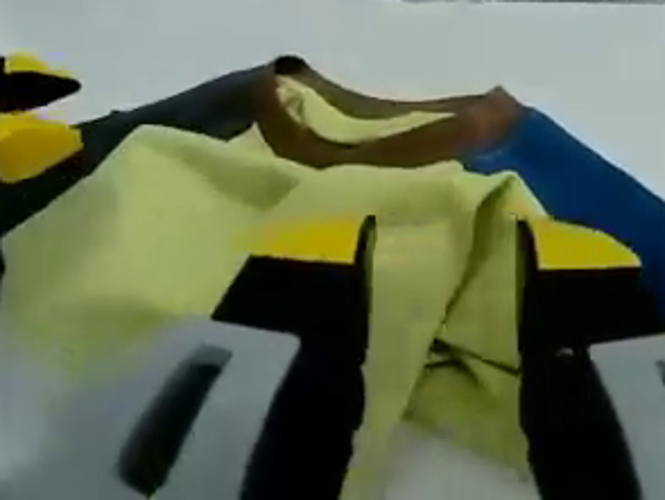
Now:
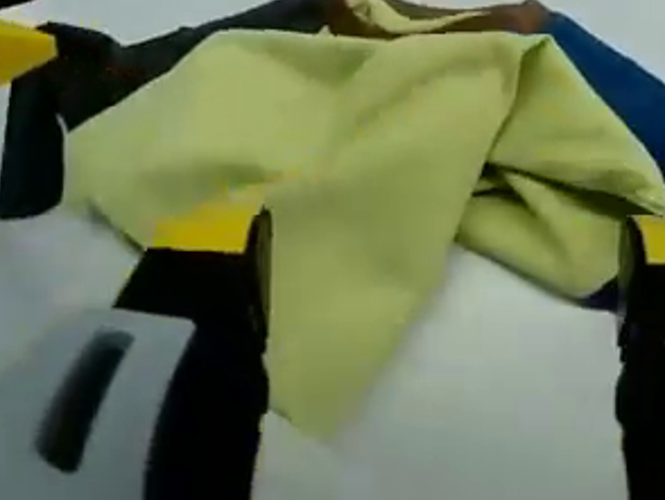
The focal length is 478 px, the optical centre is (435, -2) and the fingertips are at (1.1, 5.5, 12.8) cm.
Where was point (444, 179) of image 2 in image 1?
[388, 355]
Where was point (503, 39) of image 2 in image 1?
[455, 179]
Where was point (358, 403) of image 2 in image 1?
out of view
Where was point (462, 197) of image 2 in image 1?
[411, 377]
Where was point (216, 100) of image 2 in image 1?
[135, 219]
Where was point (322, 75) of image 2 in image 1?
[244, 194]
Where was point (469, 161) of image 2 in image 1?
[417, 336]
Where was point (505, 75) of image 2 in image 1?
[457, 229]
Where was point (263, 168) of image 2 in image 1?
[184, 311]
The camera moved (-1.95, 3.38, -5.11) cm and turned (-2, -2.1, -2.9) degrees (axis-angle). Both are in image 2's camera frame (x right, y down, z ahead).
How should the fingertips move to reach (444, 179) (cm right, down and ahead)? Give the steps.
In image 1: (388, 355)
Lens distortion: too large to triangulate
Estimated depth ≈ 16.7 cm
Right of the camera ≈ 0.3 cm
Down from the camera ≈ 6.7 cm
From the fingertips = (right, down, depth) - fingertips = (0.3, 6.7, 16.7) - (1.1, 5.5, 12.8) = (-0.8, 1.2, 3.9) cm
If I closed now, would that point be between the fingertips? no
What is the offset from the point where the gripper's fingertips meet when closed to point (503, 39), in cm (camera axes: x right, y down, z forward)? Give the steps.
In image 1: (455, 179)
Lens distortion: small
Corrected for the turn = (455, 179) rotated by (2, 2.1, 2.9) degrees = (464, 162)
Disparity in y = 162 - 39 = 123 px
Pixels from centre = 162 - (-2) = 164 px
Depth = (focal length × move down - pixels from centre × move ahead) / disparity = (478 × 3.38 - 164 × (-5.11)) / 123 = (1615.64 - (-838.04)) / 123 = 2453.68 / 123 = 19.9 cm
Right of the camera = (x - centre x) × depth / focal length = (503 - 435) × 19.9 / 478 = 2.8 cm
Down from the camera = (y - centre y) × depth / focal length = (39 - (-2)) × 19.9 / 478 = 1.7 cm
From the fingertips = (right, down, depth) - fingertips = (2.8, 1.7, 19.9) - (1.1, 5.5, 12.8) = (1.7, -3.8, 7.1) cm
If I closed now, would that point be between the fingertips? no
